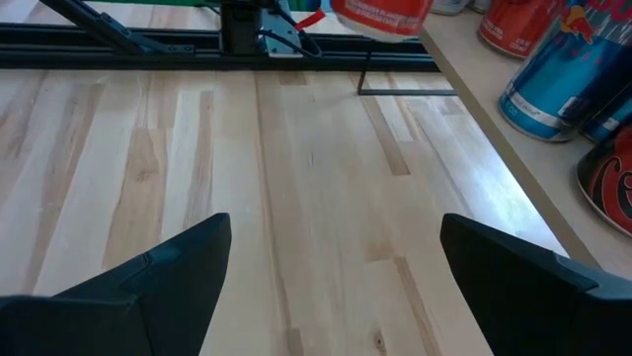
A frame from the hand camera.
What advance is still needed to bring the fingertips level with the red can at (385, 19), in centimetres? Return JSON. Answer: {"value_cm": 12.6}
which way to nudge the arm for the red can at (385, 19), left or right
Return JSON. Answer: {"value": "right"}
